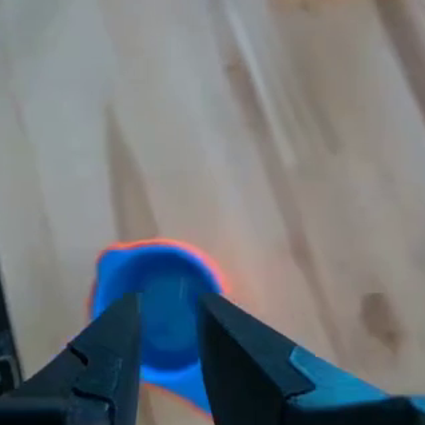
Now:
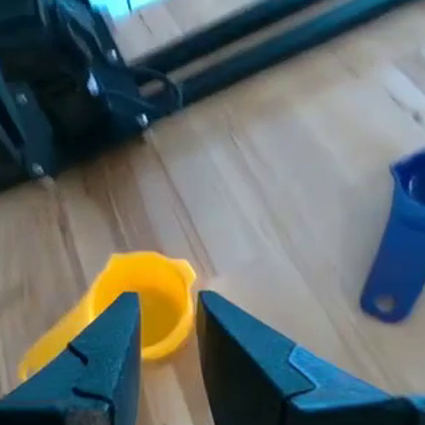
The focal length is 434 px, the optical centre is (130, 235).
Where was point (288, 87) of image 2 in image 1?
out of view
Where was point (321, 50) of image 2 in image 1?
out of view
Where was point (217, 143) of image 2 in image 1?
out of view
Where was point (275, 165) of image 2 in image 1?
out of view
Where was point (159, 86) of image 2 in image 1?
out of view
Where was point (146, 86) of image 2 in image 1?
out of view
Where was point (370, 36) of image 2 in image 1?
out of view
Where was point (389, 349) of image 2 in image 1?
out of view
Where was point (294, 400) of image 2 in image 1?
on the gripper
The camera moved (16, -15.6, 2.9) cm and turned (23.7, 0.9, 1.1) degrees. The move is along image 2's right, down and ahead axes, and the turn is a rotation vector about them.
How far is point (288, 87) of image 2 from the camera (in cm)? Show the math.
In image 1: out of view, so can't triangulate
Depth ≈ 39.5 cm
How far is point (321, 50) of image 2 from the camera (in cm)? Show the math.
In image 1: out of view, so can't triangulate
Depth ≈ 40.6 cm
